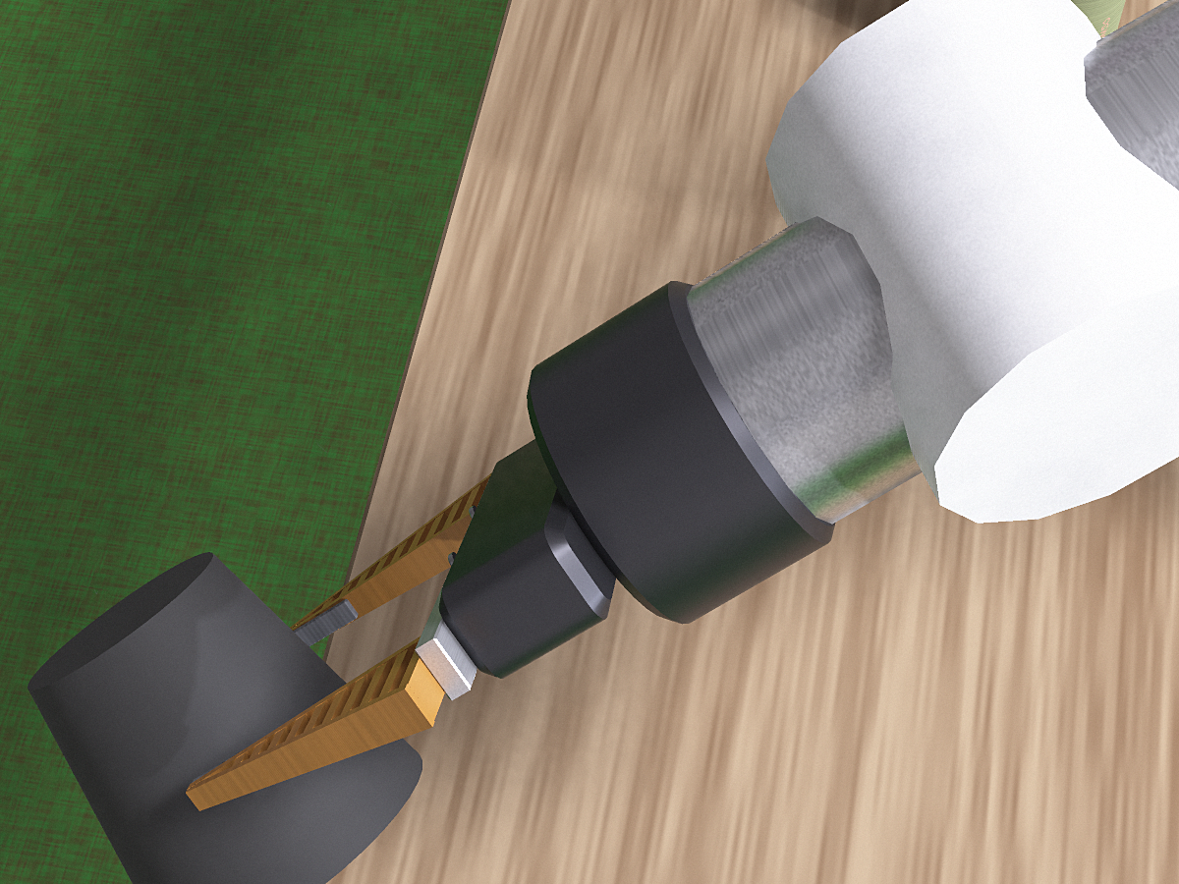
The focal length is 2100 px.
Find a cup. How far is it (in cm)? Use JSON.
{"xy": [195, 712], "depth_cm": 51.7}
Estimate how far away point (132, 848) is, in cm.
52.9
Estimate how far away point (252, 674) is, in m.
0.526
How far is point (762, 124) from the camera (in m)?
0.851
